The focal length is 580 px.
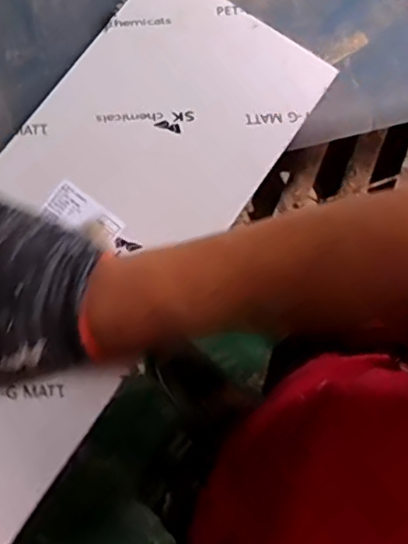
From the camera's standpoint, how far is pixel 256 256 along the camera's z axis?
1.193 feet

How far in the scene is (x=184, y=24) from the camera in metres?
0.471

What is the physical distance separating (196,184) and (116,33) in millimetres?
144

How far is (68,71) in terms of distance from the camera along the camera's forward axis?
1.482ft

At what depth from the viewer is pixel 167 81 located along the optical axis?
1.516ft

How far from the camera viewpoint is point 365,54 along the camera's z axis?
50.9 cm

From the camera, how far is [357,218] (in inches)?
13.80

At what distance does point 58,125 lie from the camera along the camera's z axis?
0.450 m

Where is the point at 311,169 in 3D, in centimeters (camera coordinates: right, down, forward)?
(11.1, -11.0, 63.3)

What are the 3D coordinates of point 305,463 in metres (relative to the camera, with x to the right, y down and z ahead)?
(0.062, 0.120, 0.452)

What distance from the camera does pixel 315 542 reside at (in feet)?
1.237

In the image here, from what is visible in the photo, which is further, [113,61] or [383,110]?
[383,110]

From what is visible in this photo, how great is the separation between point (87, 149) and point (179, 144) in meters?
0.075

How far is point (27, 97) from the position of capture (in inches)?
18.16

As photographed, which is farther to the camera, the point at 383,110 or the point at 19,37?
the point at 383,110

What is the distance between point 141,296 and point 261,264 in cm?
7.6

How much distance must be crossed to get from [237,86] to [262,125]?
3.8cm

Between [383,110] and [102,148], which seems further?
[383,110]

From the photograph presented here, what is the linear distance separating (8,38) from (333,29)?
0.289m

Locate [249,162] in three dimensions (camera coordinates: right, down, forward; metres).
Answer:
(0.037, -0.090, 0.477)

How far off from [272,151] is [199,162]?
0.197 ft
